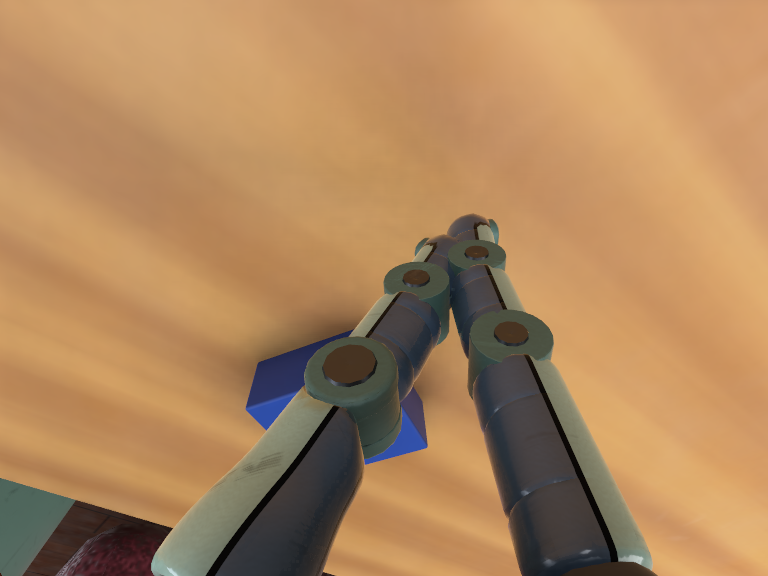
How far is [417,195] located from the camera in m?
0.114

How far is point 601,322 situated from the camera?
143 millimetres

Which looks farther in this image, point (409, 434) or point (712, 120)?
point (409, 434)

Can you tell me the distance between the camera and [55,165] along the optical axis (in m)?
0.107

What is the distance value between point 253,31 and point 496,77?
53 mm

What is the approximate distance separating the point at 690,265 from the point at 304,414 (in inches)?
5.06

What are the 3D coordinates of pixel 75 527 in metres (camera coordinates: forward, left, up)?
(1.182, 0.829, -0.644)

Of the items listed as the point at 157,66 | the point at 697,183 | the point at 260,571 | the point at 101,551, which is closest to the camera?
the point at 260,571

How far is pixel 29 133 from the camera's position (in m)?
0.102

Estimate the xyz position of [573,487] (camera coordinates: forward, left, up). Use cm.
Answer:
(4.4, -1.9, -2.0)

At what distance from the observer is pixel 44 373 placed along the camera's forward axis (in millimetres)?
149

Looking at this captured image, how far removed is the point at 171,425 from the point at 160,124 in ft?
0.381

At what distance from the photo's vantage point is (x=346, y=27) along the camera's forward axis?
0.091 meters

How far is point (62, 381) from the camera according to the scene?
0.498 ft

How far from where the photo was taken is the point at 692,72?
0.098 metres

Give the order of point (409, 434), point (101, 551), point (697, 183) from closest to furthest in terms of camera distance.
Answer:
1. point (697, 183)
2. point (409, 434)
3. point (101, 551)

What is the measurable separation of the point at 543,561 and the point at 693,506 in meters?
0.241

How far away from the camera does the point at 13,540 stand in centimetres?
27.4

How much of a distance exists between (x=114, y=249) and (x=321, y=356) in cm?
9.1

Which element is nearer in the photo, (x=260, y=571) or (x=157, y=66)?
(x=260, y=571)

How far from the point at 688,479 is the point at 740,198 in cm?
14.8

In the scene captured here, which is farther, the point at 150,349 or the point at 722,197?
the point at 150,349

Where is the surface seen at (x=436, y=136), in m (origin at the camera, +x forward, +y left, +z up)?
(0.105, -0.013, 0.036)
